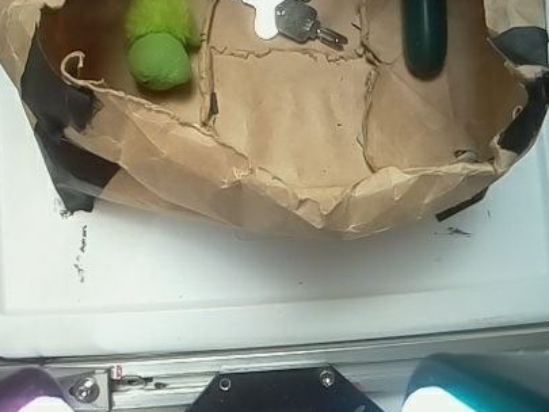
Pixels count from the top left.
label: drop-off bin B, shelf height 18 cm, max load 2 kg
### More than 30 inches between the camera and the point at (529, 297)?
No.

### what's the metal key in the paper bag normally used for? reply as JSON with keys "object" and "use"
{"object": "key", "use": "opening and closing locks"}

### How far off is the point at (283, 286) from the point at (370, 46)?
I'd say 6.6 inches.

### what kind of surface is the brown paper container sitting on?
a smooth white surface

### Could you estimate how far the point at (283, 286) is from the camera?
The point at (283, 286) sits about 11.2 inches away.

### How far away does the point at (370, 46) sit from the point where this was shot?
12.1 inches.

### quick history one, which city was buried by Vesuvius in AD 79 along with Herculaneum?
Pompeii was buried along with Herculaneum when Vesuvius erupted in AD 79.

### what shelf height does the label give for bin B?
The label gives a shelf height of 18 cm.

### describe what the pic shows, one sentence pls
An open, crumpled brown paper container with black tape on it sits on a white surface, holding a metal key, a fuzzy green item and a dark green rounded object.

